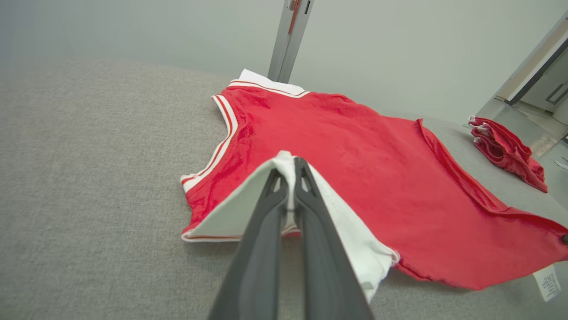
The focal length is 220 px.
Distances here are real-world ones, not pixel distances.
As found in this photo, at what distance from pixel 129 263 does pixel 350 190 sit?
0.716 feet

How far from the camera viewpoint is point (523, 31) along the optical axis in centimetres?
77.3

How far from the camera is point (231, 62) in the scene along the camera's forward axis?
0.683 m

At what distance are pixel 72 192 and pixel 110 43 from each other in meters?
0.625

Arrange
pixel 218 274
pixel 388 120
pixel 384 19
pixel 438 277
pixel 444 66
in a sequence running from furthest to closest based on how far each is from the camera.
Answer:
1. pixel 444 66
2. pixel 384 19
3. pixel 388 120
4. pixel 438 277
5. pixel 218 274

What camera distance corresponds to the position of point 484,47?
31.38 inches

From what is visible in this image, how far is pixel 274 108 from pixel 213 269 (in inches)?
9.45

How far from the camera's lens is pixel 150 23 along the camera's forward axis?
0.574m

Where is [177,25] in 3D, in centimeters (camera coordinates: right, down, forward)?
(-30.2, -35.5, 58.9)

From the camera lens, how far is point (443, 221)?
0.269m

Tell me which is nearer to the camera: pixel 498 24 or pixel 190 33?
pixel 190 33

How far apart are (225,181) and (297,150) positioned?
10.5 centimetres

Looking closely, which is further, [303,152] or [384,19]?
[384,19]

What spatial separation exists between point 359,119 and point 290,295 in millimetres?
300

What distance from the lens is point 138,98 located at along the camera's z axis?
0.279m

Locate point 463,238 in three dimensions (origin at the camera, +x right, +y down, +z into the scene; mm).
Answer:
(221, 106, 259)

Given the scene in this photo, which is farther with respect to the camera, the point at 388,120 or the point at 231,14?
the point at 231,14

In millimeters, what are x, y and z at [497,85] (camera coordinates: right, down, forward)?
(956, -301, 932)

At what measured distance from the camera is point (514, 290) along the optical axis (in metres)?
0.233

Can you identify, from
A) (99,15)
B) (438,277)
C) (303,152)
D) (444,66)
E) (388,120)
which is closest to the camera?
(438,277)

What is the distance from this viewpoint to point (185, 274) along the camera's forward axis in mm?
155

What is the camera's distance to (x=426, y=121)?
52.1cm

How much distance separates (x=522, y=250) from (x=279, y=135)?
1.145 ft
